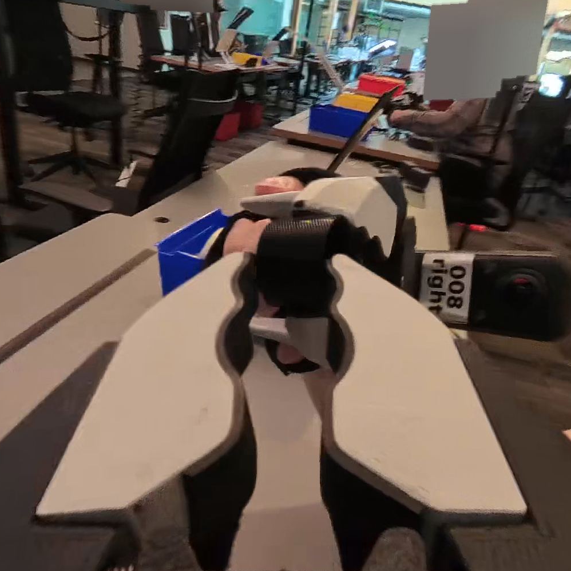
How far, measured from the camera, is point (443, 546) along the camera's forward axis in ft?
0.201

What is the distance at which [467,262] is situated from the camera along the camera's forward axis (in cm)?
25.2

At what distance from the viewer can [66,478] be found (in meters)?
0.067

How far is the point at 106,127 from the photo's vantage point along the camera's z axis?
4.463 m

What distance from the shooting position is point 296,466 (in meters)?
0.486

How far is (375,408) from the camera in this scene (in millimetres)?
78

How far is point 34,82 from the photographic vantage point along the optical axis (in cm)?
267.7

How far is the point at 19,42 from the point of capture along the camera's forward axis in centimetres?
257.4
